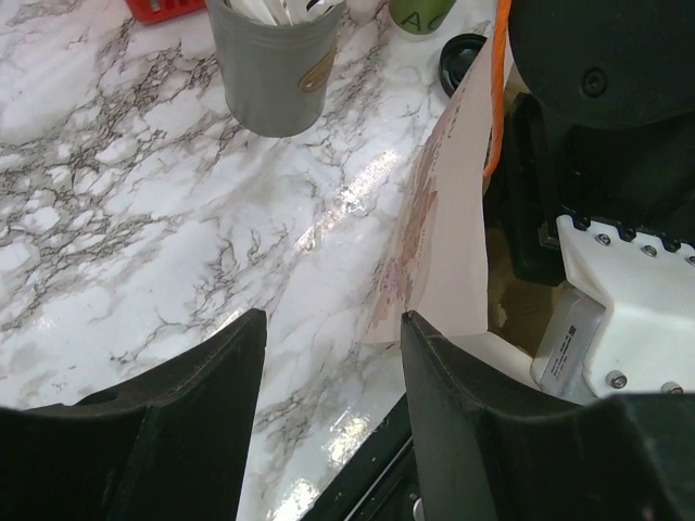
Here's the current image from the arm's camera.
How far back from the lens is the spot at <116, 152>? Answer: around 41.4 centimeters
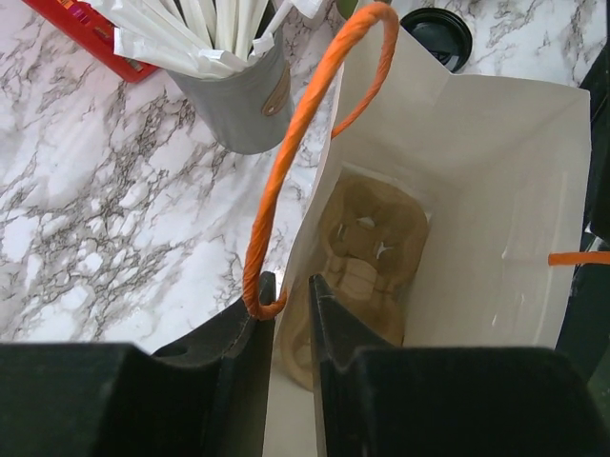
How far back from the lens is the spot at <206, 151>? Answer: around 44.5 centimeters
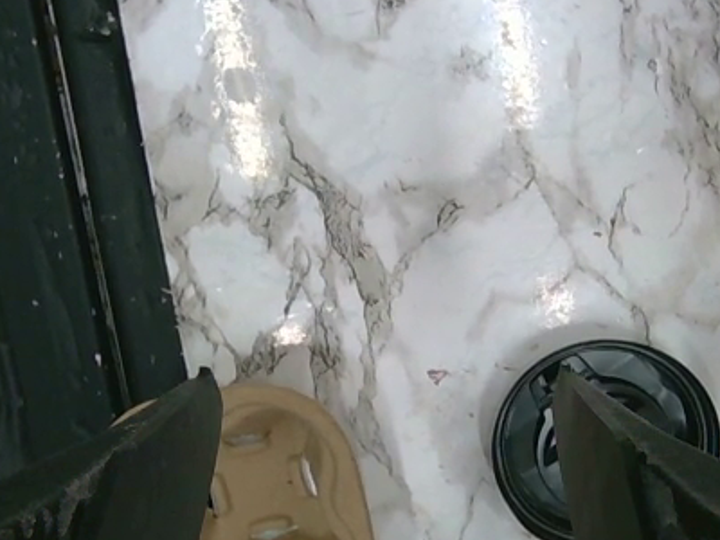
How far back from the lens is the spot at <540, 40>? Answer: around 28.7 centimeters
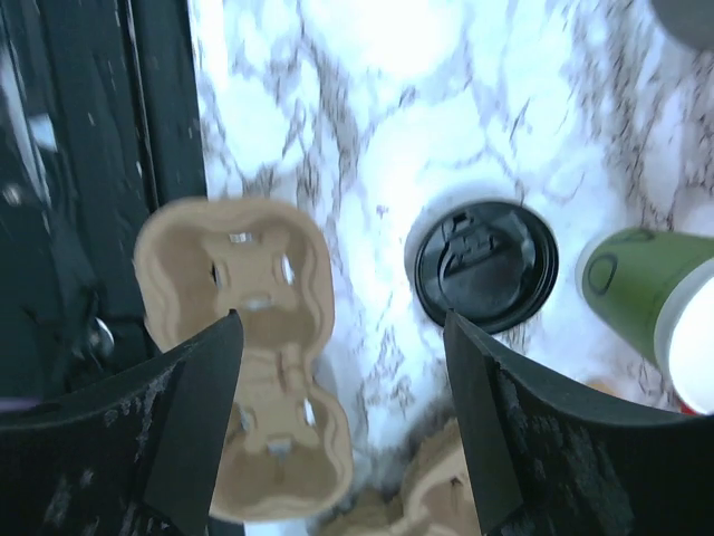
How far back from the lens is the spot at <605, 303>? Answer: around 25.8 centimeters
